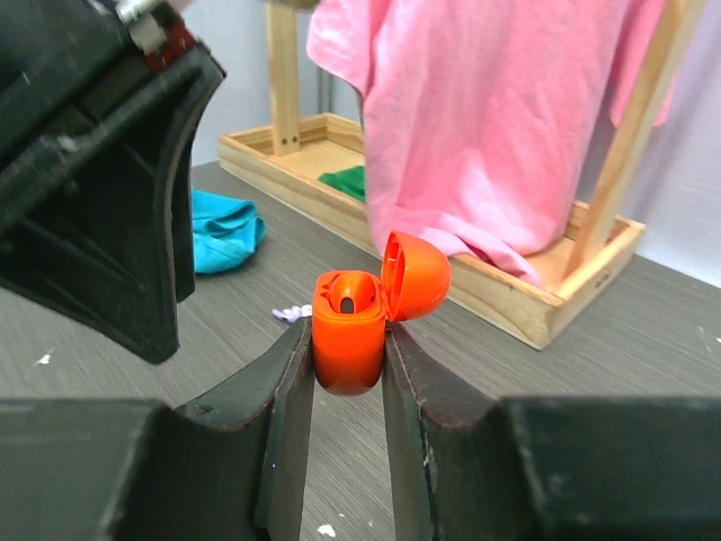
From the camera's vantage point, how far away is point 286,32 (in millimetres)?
658

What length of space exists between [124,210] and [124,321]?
46 millimetres

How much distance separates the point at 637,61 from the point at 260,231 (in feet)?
1.440

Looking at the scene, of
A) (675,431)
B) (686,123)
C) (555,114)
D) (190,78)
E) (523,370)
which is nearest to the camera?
(675,431)

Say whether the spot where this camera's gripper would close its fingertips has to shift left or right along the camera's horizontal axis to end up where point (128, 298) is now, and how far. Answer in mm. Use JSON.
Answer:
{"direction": "left", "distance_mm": 84}

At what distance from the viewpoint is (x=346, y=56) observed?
0.312m

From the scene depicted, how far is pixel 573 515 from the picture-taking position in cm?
2.9

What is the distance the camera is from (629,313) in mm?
458

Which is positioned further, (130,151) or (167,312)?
(167,312)

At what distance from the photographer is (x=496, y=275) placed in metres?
0.409

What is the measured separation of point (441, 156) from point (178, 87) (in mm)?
385

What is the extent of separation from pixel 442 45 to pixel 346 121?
44.1cm

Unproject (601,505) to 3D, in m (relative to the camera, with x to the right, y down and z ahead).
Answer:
(0.016, 0.015, 0.029)

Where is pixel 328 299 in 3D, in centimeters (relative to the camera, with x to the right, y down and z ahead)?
(-0.7, 0.7, 12.7)

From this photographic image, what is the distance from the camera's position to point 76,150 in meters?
0.131

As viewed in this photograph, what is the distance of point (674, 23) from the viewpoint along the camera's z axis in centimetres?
32.3

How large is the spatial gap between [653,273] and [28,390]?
0.647 metres

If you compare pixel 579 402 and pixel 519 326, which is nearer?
pixel 579 402

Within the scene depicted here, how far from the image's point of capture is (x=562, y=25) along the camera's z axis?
0.411 meters

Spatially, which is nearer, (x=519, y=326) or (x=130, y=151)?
(x=130, y=151)

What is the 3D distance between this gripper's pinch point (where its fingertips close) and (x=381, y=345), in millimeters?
31

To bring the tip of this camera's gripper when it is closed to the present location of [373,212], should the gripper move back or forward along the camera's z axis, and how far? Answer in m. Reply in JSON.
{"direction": "forward", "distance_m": 0.246}

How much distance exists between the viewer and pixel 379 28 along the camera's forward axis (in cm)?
31.7

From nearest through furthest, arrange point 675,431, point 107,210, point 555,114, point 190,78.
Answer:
point 675,431, point 190,78, point 107,210, point 555,114

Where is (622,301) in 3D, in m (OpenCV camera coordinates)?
(0.291, 0.028, 0.476)

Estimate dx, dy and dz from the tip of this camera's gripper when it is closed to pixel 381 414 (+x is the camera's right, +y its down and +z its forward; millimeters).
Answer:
(23, 90, 194)

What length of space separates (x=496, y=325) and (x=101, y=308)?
355 millimetres
